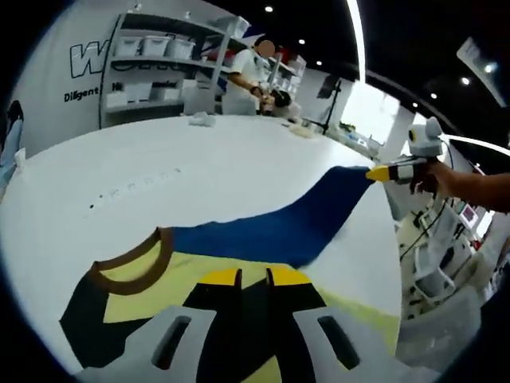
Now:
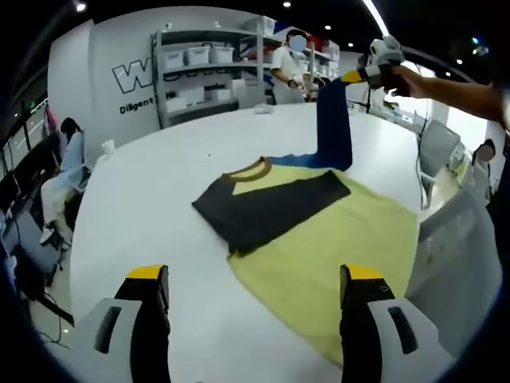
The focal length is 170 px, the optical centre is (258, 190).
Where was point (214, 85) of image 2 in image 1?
[164, 83]
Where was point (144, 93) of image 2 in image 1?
[91, 81]
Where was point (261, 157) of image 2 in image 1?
[157, 230]
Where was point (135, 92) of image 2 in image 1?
[83, 78]
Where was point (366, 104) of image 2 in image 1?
[324, 125]
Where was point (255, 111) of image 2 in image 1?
[191, 121]
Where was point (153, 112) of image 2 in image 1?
[95, 105]
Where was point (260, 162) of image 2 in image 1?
[153, 241]
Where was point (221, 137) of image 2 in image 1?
[125, 164]
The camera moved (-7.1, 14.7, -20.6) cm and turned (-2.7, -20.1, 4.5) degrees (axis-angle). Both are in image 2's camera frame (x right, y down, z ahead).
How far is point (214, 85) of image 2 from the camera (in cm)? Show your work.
Match in image 1: (164, 83)
Lens distortion: too large to triangulate
Estimated depth ≈ 240.7 cm
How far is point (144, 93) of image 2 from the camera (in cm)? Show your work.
Match in image 1: (91, 81)
Lens distortion: too large to triangulate
Estimated depth ≈ 172.1 cm
